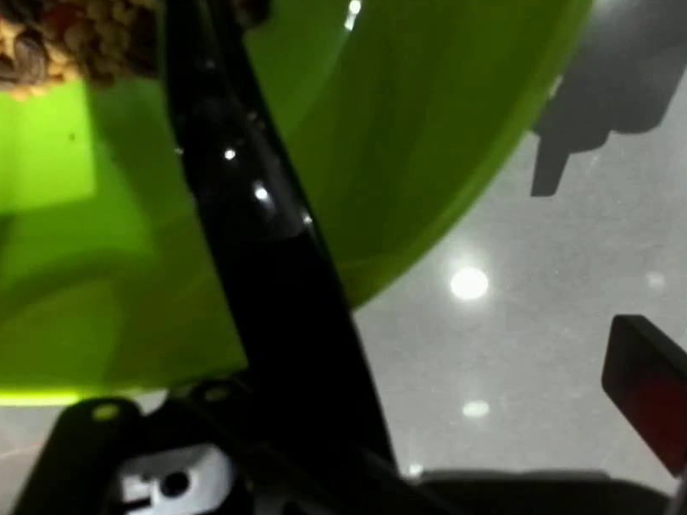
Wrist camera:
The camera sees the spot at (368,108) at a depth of 140 millimeters.
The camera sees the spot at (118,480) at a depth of 92 millimeters.
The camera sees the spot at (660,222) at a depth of 218 millimeters.
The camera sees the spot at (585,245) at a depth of 223 millimeters.
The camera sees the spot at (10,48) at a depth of 151 millimeters.
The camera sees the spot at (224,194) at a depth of 109 millimeters.
